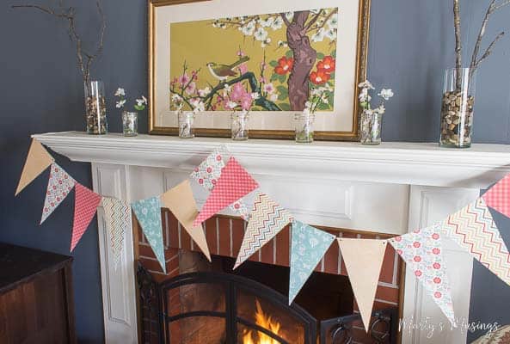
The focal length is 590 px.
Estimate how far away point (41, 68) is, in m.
2.59
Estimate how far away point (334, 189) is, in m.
2.04
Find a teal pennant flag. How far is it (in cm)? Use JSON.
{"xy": [305, 254], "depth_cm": 185.9}
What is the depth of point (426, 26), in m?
1.87
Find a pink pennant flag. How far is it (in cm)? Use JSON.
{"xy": [227, 190], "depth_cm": 191.3}
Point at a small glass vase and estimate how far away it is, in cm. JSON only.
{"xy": [457, 107], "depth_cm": 174.5}
